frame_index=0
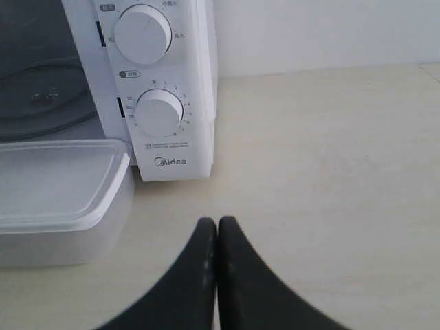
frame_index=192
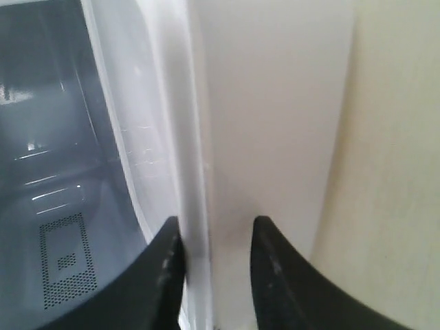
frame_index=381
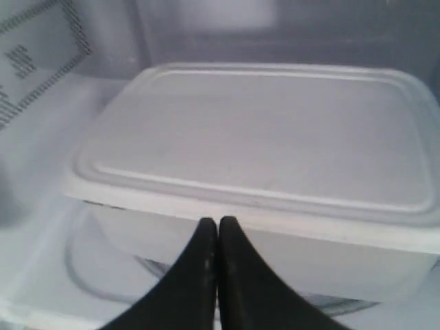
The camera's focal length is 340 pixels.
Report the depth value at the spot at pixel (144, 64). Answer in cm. 34.7
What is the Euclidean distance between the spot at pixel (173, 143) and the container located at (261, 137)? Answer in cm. 5.2
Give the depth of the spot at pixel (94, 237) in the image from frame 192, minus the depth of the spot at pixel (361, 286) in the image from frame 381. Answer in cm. 24.8
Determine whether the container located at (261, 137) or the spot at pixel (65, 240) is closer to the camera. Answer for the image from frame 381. container located at (261, 137)
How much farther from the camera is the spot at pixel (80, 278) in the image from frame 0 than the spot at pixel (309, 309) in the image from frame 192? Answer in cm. 24.9
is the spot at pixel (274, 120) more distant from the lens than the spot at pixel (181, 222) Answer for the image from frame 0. Yes
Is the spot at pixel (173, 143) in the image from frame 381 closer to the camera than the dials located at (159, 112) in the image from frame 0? Yes
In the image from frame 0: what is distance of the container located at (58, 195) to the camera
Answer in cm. 31.2
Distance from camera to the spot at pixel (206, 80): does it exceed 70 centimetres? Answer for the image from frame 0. No
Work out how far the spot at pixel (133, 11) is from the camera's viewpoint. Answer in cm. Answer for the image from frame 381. 32.3
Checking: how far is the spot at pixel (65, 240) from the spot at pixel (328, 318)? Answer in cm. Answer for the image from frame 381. 20.6
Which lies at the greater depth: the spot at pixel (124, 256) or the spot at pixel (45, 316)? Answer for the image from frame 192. spot at pixel (124, 256)
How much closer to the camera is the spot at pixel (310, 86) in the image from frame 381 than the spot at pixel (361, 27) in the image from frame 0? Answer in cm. 37.7
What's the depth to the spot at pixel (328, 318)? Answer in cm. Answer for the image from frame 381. 6.3
